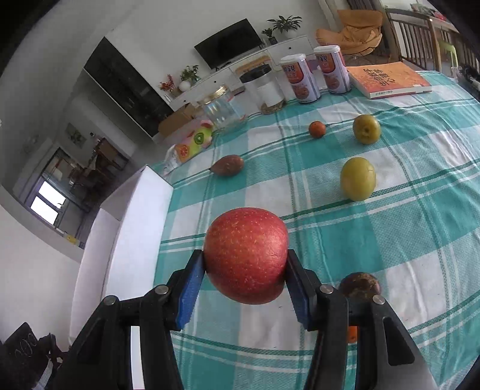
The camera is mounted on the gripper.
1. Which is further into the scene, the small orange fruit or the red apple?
the small orange fruit
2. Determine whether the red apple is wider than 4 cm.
yes
